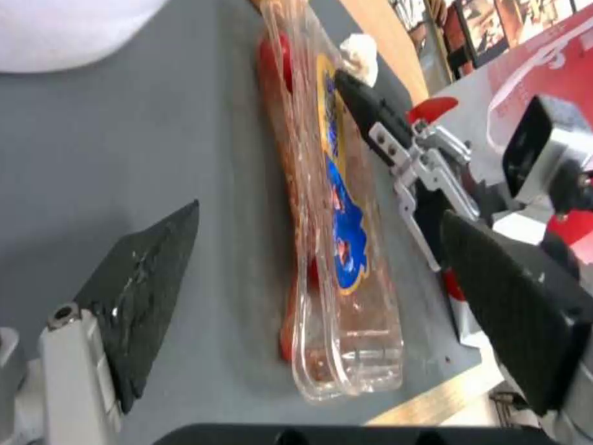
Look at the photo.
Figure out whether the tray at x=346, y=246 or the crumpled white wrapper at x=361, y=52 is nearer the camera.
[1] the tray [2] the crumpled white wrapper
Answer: [1]
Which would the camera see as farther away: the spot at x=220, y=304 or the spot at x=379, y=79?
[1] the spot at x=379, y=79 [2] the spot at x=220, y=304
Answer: [1]
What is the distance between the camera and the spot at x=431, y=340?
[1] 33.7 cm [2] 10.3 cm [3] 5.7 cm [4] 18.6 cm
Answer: [1]
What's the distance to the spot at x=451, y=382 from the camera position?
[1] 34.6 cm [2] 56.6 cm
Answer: [1]
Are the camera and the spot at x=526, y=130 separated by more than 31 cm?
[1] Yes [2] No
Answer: [2]
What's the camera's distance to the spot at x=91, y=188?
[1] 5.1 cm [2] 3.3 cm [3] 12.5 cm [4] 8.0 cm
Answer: [3]
